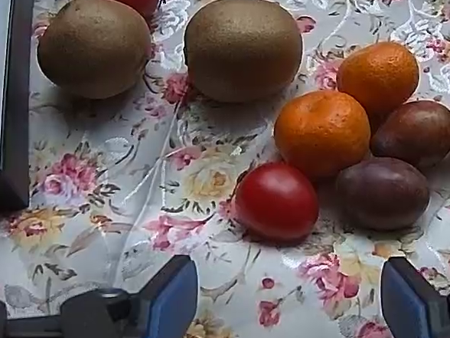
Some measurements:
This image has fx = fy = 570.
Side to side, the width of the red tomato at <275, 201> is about 0.036 meters.
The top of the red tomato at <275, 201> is 0.022 meters above the table.
